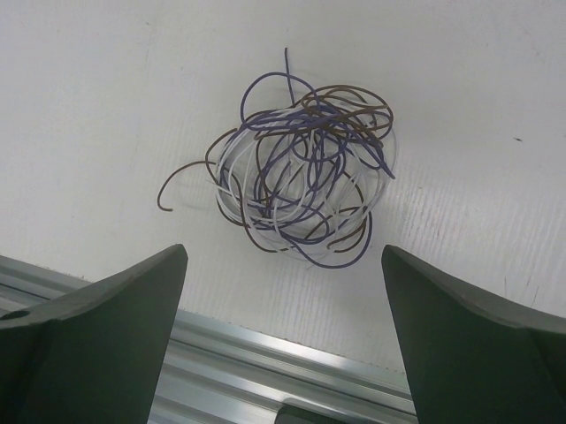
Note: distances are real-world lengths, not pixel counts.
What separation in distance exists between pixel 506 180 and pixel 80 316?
0.256m

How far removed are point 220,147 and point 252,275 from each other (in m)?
0.103

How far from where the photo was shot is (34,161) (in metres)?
0.306

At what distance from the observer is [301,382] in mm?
270

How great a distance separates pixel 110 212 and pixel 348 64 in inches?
8.91

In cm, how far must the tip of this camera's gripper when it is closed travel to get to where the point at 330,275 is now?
11.9

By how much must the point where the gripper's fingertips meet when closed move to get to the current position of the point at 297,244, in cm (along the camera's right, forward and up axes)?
(1.2, 11.5, -0.3)

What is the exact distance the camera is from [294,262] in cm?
26.4

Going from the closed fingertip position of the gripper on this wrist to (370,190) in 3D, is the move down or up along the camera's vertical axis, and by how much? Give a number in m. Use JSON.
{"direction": "up", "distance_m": 0.037}

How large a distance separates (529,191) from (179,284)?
0.759ft

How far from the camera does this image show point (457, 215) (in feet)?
0.788

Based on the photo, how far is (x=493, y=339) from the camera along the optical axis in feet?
0.232

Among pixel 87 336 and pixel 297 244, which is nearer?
pixel 87 336

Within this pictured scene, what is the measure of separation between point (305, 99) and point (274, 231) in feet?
0.336

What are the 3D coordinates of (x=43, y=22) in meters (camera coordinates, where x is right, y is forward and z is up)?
(-0.210, 0.298, 0.170)

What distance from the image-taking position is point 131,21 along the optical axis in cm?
28.3

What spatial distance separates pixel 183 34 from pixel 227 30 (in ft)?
0.123

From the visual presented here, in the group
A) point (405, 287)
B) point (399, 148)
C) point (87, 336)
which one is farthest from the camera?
point (399, 148)

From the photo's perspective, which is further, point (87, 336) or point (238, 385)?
point (238, 385)

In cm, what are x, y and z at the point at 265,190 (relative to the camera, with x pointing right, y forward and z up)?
(-1.4, 26.3, 2.0)

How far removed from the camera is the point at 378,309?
0.832 ft

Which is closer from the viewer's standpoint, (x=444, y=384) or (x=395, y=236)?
(x=444, y=384)

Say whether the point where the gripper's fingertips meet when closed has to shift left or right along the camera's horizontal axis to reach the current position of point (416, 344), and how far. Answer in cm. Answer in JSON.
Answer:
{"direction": "right", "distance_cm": 4.5}

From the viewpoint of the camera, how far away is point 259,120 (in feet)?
0.860

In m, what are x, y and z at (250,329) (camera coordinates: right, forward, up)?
(-0.027, 0.274, -0.090)

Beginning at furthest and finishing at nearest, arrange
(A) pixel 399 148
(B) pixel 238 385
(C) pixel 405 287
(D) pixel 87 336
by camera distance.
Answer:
(B) pixel 238 385 → (A) pixel 399 148 → (C) pixel 405 287 → (D) pixel 87 336

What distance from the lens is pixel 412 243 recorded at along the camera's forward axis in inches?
9.72
